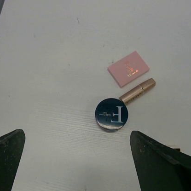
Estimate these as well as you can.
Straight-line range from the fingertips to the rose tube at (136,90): 24.4 cm.
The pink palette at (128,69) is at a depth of 37.9 cm.
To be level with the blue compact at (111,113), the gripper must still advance 13.5 cm.
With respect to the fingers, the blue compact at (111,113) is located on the right.
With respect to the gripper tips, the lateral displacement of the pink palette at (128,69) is 9.9 cm right.
